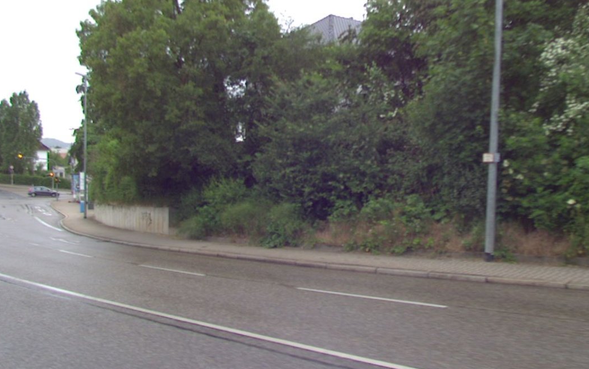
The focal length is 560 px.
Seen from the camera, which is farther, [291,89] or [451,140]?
[291,89]

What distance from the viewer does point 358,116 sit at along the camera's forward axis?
56.4 feet

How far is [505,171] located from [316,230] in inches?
254

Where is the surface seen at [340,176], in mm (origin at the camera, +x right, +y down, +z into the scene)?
(1374, -234, 16825)

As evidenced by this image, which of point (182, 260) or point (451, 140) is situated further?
point (182, 260)

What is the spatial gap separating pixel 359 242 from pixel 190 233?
28.2ft

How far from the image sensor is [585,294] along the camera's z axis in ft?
32.2

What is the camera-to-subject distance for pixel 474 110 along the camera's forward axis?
1323 cm

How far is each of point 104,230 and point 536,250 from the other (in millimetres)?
25910

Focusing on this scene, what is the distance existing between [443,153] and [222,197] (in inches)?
354

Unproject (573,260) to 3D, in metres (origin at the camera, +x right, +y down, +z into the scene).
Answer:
(5.87, 1.55, 11.79)

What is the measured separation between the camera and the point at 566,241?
482 inches

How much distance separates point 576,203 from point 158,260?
37.6ft

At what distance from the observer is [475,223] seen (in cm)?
1409

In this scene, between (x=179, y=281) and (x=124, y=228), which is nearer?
(x=179, y=281)

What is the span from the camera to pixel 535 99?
14012 millimetres

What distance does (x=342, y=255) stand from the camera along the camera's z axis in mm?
15669

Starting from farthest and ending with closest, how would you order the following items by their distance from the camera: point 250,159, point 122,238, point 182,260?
point 122,238 > point 250,159 > point 182,260

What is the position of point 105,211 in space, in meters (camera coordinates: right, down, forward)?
(-11.37, 1.57, 33.77)

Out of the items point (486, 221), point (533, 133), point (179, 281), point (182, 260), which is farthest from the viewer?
point (182, 260)

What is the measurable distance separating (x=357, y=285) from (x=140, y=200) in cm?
1897

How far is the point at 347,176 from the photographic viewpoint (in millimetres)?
17027

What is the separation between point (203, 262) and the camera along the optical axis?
1633 centimetres
